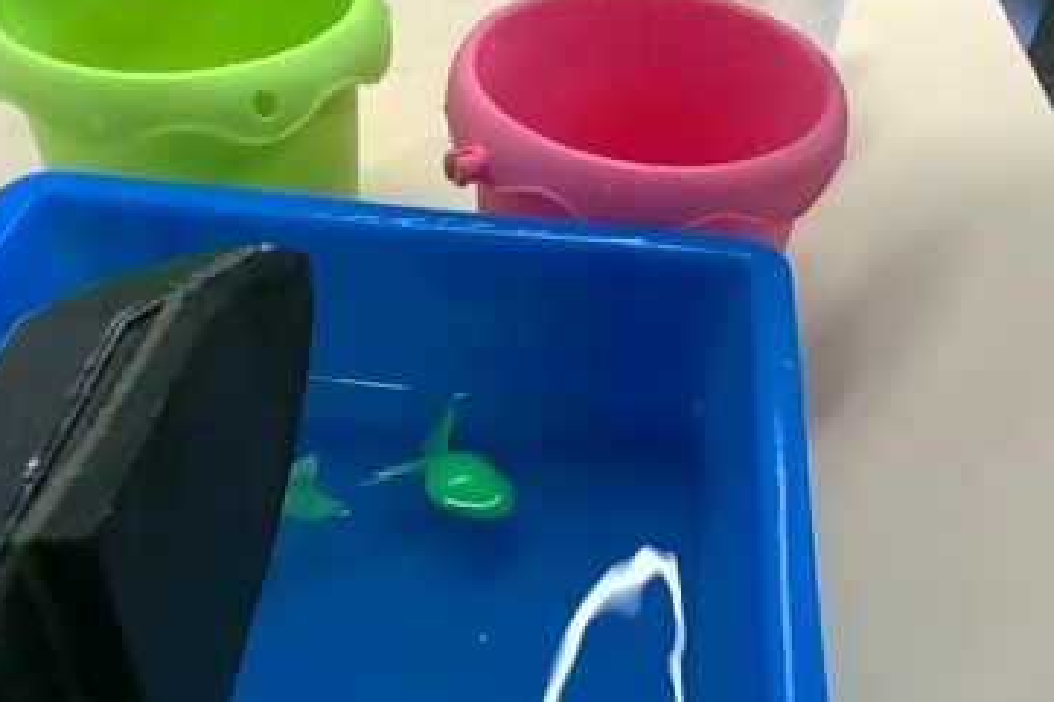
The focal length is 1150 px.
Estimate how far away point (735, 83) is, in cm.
35.2
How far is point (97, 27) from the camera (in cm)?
34.7
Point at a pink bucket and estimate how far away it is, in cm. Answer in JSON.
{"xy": [644, 106], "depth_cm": 36.8}
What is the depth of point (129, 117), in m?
0.28
